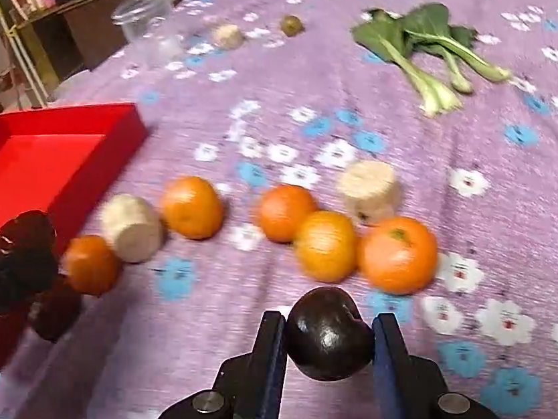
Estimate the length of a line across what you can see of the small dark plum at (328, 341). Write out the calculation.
Real size ≈ 2.7 cm
Endpoints: (301, 297), (350, 375)
Size in pixels = √((350 - 301)² + (375 - 297)²) = 92 px
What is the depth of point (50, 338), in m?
0.19
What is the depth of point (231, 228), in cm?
23.6
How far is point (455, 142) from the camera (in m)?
0.25
